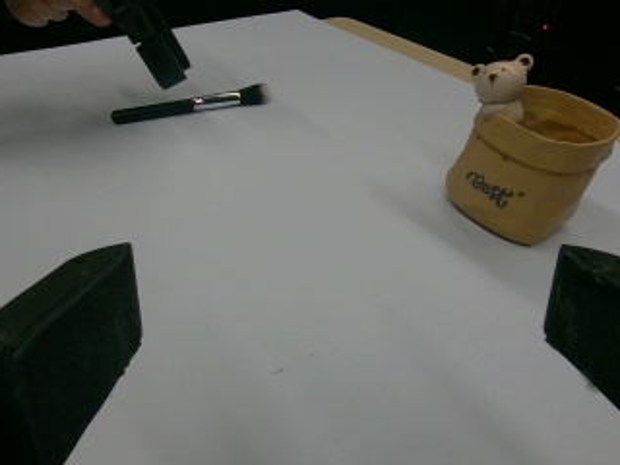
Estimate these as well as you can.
<question>From this vantage point, how far off is pixel [318, 380] in cm?</question>
<answer>19.7 cm</answer>
<question>Quick one: pixel [580, 186] or pixel [477, 37], which is farther out from the camera?</question>
<answer>pixel [477, 37]</answer>
<question>Find the distance between pixel [235, 210] and the camera. Answer in cm.</question>
<answer>29.5 cm</answer>
